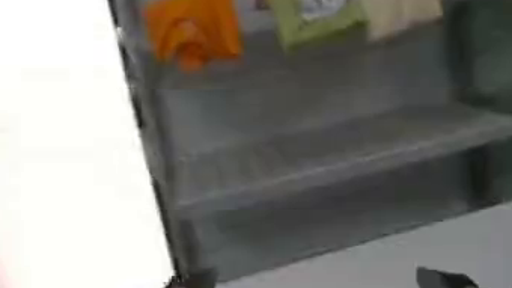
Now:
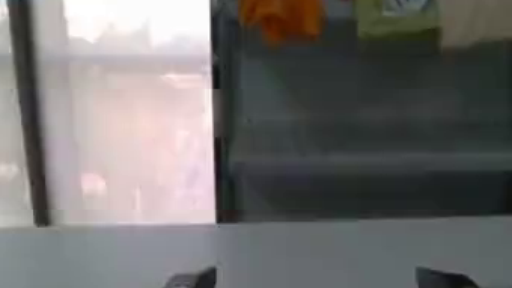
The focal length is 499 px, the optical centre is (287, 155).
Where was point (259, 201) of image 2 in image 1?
[216, 235]
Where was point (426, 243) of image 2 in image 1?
[418, 266]
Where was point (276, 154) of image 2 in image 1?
[224, 187]
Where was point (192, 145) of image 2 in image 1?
[132, 193]
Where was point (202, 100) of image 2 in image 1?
[131, 145]
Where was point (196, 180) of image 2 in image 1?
[145, 228]
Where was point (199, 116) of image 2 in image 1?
[133, 161]
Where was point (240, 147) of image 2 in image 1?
[184, 188]
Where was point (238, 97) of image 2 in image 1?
[170, 132]
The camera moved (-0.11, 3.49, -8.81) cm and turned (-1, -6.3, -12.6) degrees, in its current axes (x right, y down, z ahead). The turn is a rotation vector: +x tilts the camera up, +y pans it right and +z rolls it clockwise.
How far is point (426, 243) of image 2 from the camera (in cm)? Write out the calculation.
Match in image 1: (418, 266)
Lens distortion: small
With the camera's turn undone = (418, 266) rotated by (1, 6.3, 12.6) degrees = (450, 293)
Disparity in y = 293 − 243 = 50 px
Pixels from centre = 293 − 155 = 138 px
Depth = (focal length × move down − pixels from centre × move ahead) / disparity = (499 × 3.49 − 138 × (-8.81)) / 50 = (1741.51 − (-1215.78)) / 50 = 2957.29 / 50 = 59.1 cm
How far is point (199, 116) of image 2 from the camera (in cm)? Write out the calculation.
Match in image 1: (133, 161)
Lens distortion: small
With the camera's turn undone = (133, 161) rotated by (1, 6.3, 12.6) degrees = (194, 125)
Disparity in y = 125 − 116 = 9 px, too small to triangulate
Depth ≈ 172.0 cm
